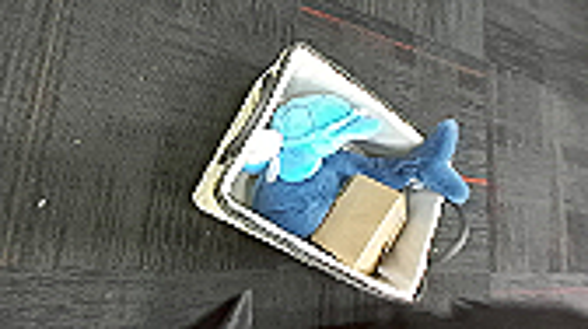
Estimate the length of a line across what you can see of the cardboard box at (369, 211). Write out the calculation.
Physical size: about 13.1 cm
Opposite edges: (341, 257), (386, 186)
Apparent size = sqrt((386 - 341)^2 + (257 - 186)^2) = 84 px
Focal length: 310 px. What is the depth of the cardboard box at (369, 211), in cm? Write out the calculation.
Depth = focal length * physical size / apparent size = 310 * 13.1 / 84 = 48.3 cm
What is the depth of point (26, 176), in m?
0.468
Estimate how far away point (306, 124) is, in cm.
48.8
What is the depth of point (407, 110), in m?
0.805
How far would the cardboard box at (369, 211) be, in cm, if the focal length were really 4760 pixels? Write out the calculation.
Depth = focal length * physical size / apparent size = 4760 * 13.1 / 84 = 742.3 cm
